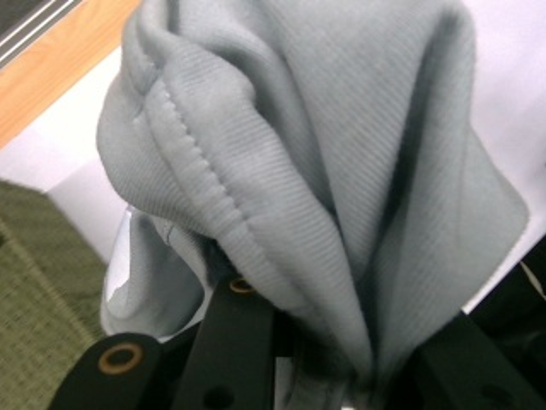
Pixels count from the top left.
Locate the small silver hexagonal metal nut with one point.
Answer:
I don't see any small silver hexagonal metal nut in this image.
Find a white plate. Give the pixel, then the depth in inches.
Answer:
This photo doesn't show any white plate.
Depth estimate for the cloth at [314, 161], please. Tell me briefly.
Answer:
From the lens, the cloth at [314, 161] is about 2.8 in away.
